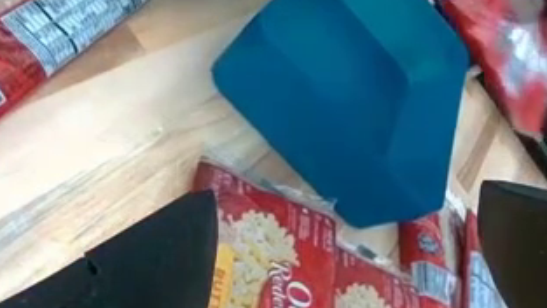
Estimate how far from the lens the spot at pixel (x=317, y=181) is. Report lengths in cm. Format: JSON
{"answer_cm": 39.6}

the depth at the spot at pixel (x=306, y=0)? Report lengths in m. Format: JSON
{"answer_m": 0.515}

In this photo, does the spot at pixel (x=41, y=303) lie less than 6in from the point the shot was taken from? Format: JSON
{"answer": true}

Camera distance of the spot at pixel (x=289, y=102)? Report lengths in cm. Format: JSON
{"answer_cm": 36.5}

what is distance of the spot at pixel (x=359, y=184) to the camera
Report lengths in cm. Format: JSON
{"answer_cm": 38.3}

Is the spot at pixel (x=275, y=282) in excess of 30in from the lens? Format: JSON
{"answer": false}

